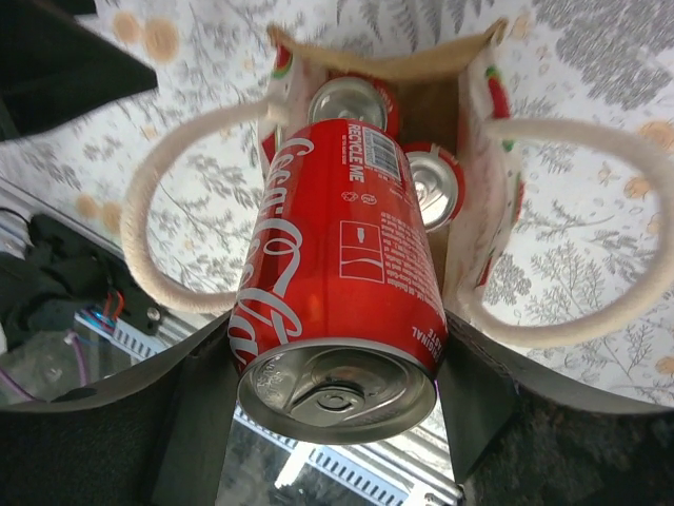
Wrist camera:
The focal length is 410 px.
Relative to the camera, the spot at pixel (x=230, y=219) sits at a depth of 0.443 m.
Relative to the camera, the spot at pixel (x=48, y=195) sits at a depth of 0.489 m.
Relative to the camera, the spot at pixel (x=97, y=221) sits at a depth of 0.484 m.
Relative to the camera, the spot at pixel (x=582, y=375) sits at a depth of 0.402 m.
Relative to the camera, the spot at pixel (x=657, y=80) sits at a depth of 0.322 m.
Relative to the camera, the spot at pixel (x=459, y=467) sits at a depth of 0.106 m.
